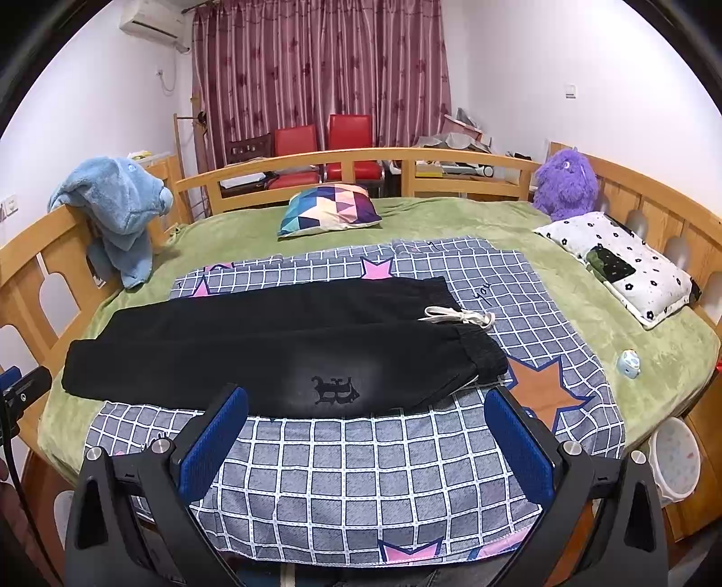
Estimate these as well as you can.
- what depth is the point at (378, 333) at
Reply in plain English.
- Approximately 47.6 centimeters.
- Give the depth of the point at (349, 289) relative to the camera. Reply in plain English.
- That's 62.0 centimeters.
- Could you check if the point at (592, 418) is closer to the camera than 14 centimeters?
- no
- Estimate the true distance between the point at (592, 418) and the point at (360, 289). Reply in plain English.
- Best guess: 52.4 centimeters.
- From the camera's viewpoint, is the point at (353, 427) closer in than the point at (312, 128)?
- yes
